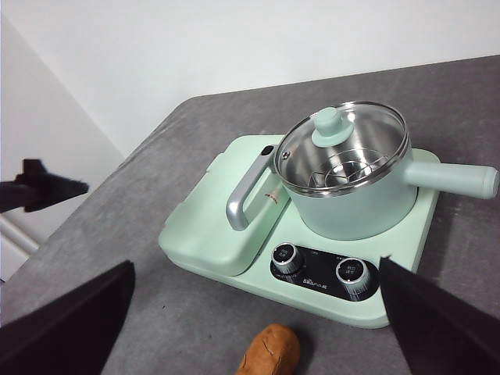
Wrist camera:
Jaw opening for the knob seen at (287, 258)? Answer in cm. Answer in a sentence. The width across the knob seen at (287, 258) works out to 3.3 centimetres.
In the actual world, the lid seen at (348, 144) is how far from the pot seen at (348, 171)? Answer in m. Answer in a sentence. Between the lid seen at (348, 144) and the pot seen at (348, 171), the distance is 0.034 metres.
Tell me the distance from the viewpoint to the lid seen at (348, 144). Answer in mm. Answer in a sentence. Along the camera's viewing axis, the lid seen at (348, 144) is 435 millimetres out.
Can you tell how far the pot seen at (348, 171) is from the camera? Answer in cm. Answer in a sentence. The estimated depth of the pot seen at (348, 171) from the camera is 44.5 centimetres.
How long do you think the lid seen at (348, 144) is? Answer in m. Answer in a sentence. At full length, the lid seen at (348, 144) measures close to 0.153 metres.
